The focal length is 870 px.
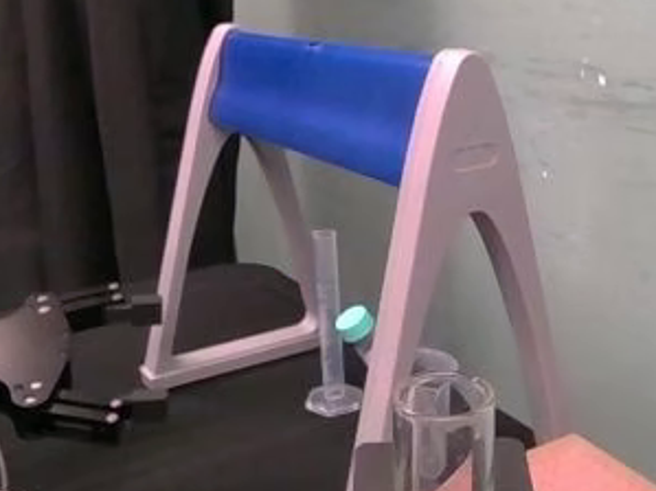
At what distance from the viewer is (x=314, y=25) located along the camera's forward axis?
1290 mm

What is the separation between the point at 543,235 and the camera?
3.077 ft

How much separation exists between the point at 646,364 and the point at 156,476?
0.50m

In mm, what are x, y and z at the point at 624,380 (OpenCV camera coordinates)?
(301, 137, 874)

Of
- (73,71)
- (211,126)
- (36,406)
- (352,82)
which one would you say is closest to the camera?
(36,406)

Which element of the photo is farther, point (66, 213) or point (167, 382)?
point (66, 213)

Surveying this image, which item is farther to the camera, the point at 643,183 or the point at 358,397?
the point at 643,183

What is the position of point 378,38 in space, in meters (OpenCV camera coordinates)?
(0.068, -0.280, 1.145)

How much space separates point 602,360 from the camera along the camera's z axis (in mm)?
898

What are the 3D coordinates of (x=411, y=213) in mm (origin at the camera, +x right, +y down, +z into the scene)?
(41, -16, 418)

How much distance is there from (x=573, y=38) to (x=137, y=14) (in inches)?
19.23

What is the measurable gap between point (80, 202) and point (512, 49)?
0.57 meters

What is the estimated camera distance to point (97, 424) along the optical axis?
1.495 feet

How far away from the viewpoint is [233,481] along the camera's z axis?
1.856ft

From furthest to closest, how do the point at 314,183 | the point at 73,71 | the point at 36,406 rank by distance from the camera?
the point at 314,183 > the point at 73,71 > the point at 36,406

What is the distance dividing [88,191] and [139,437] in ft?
1.84

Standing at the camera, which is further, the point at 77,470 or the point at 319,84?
the point at 77,470

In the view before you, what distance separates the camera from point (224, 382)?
69.3cm

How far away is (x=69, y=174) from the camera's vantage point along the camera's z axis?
110.7cm

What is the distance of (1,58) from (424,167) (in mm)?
911

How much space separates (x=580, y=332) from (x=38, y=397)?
62.0 centimetres

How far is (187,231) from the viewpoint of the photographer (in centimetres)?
66.1

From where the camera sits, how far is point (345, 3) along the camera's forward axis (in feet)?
3.94
